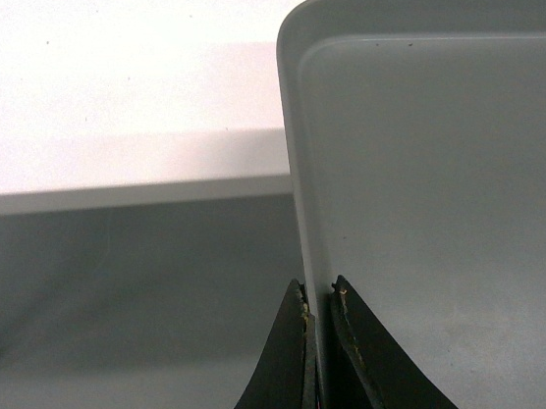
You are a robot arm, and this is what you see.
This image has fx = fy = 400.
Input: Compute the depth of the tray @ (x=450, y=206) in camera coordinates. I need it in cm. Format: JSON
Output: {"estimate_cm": 12.0}
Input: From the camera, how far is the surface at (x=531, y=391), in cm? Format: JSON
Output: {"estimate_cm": 9.7}
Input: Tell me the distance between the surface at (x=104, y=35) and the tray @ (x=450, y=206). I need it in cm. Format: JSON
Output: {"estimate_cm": 25.5}
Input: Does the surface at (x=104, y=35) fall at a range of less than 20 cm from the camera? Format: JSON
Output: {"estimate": false}
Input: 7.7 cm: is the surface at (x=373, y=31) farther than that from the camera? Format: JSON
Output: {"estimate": true}
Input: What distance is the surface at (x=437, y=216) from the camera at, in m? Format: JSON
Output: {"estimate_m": 0.118}
